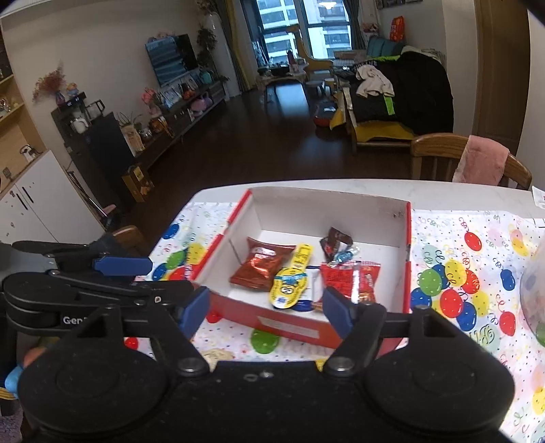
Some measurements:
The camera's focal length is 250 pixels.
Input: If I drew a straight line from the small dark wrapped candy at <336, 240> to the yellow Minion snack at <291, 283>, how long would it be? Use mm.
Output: Approx. 104 mm
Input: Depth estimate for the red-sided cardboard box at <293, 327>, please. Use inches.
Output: Approx. 12 in
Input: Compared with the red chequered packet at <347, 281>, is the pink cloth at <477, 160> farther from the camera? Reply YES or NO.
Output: YES
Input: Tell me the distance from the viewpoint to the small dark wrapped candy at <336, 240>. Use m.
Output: Approx. 0.41 m
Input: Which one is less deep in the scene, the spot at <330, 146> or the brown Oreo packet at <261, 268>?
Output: The brown Oreo packet at <261, 268>
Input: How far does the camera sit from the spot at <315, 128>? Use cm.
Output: Approx. 251 cm
